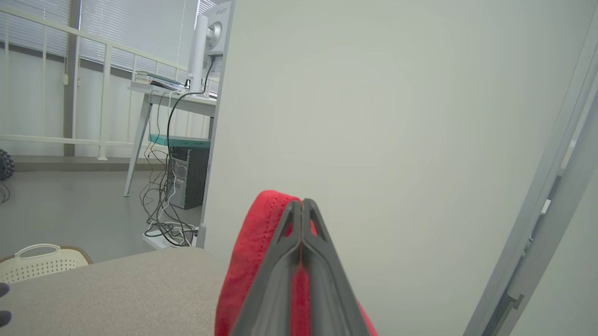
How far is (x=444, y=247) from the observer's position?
1.615ft

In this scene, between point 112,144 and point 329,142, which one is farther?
point 112,144

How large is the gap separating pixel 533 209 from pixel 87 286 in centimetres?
81.3

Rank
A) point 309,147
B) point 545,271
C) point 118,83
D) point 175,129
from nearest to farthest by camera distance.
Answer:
point 545,271
point 309,147
point 118,83
point 175,129

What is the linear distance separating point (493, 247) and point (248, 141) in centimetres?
73.7

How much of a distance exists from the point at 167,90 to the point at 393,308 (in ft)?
3.677

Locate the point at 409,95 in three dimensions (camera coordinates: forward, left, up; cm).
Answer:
(54.6, -26.7, 17.1)

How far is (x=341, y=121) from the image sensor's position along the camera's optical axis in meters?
0.639

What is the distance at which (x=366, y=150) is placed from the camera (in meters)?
0.599

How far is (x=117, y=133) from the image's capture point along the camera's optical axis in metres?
1.525

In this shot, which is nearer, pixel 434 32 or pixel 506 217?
pixel 506 217

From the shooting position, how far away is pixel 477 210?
46.2 cm

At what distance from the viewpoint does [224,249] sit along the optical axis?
0.894 metres

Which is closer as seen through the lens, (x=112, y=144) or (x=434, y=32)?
(x=434, y=32)

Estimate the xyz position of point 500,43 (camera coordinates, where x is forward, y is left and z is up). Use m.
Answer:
(0.449, -0.414, 0.254)

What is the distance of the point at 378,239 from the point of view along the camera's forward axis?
57.5cm

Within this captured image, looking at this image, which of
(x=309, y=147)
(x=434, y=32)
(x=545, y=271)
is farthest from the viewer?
(x=309, y=147)

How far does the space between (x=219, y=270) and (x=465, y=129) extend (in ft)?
2.040

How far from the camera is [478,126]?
1.529 ft

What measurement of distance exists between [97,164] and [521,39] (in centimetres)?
202.5

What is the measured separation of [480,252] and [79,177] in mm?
1966

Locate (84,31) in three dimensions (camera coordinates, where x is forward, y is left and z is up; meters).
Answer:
(1.217, 1.182, 0.757)

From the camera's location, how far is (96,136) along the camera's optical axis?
144.7cm
